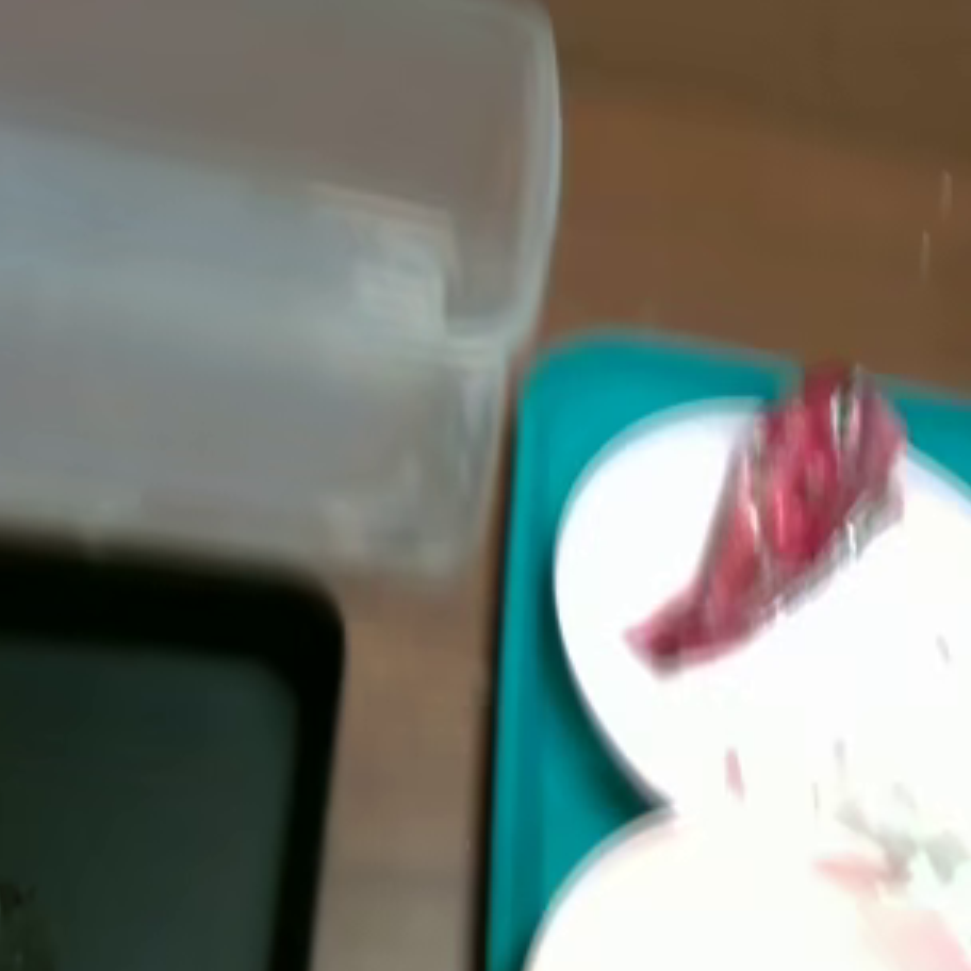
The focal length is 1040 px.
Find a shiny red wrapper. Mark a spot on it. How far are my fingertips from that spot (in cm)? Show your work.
Where the fingertips would meet: at (542, 935), depth: about 9.5 cm
Shiny red wrapper: at (809, 499), depth: about 35.7 cm
Ahead = object depth - fingertip depth = 35.7 - 9.5 = 26.2 cm
Right of the fingertips: about 8.9 cm
Down from the fingertips: about -5.7 cm
Distance = sqrt(ahead^2 + right^2 + down^2) = sqrt(26.2^2 + 8.9^2 + (-5.7)^2) = 28.3 cm
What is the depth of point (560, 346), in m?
0.40
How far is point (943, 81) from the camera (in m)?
0.57
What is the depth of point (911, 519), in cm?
39.4
